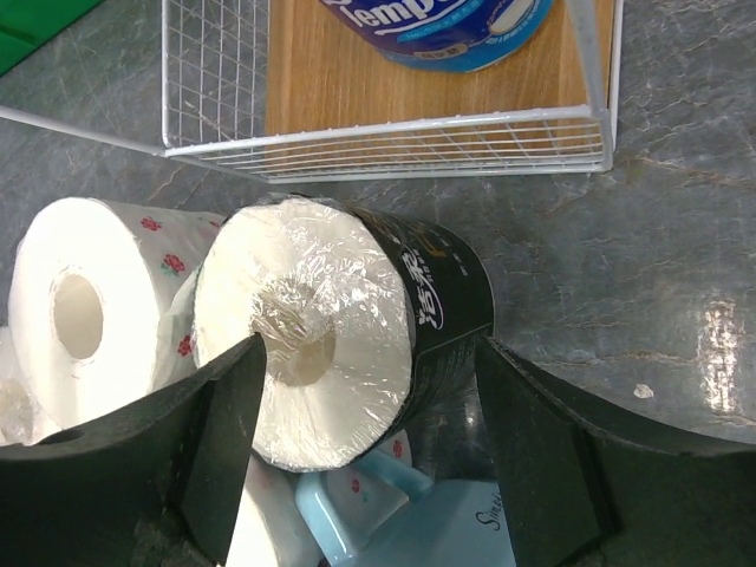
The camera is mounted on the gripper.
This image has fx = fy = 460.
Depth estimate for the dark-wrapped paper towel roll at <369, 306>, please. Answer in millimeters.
148mm.
